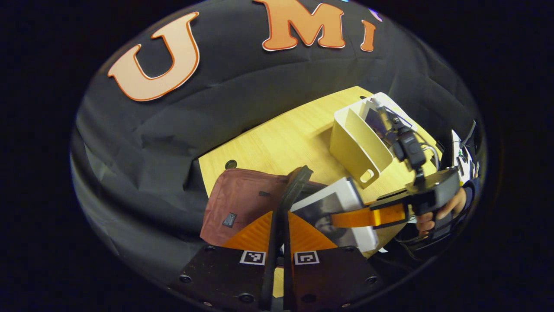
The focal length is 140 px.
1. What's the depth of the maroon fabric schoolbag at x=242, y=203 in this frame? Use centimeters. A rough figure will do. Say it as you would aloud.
thirty-two centimetres
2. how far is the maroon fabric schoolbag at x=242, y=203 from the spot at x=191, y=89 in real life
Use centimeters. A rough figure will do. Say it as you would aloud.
thirty-seven centimetres
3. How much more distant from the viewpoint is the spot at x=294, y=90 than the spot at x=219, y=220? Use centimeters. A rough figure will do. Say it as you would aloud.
twenty-one centimetres
